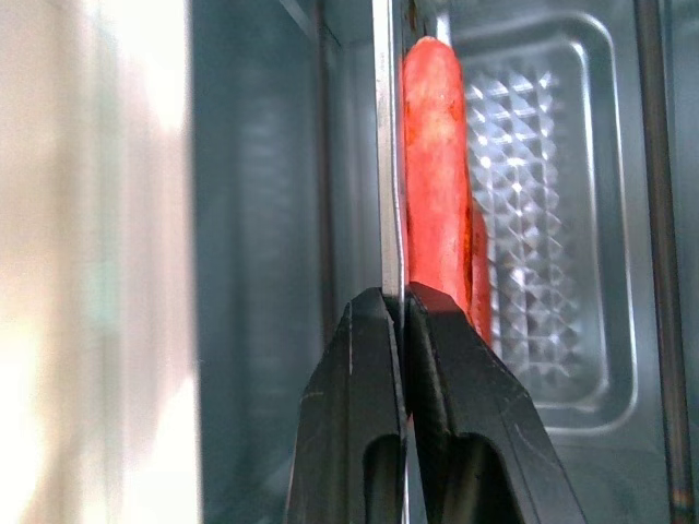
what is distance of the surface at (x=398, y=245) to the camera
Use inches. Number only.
3.6
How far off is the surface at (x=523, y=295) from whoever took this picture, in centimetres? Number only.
26.5
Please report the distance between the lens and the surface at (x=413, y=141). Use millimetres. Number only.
103
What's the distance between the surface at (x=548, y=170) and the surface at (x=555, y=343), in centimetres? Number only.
10.5
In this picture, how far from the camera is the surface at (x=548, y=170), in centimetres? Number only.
25.9
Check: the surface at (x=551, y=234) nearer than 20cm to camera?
No.
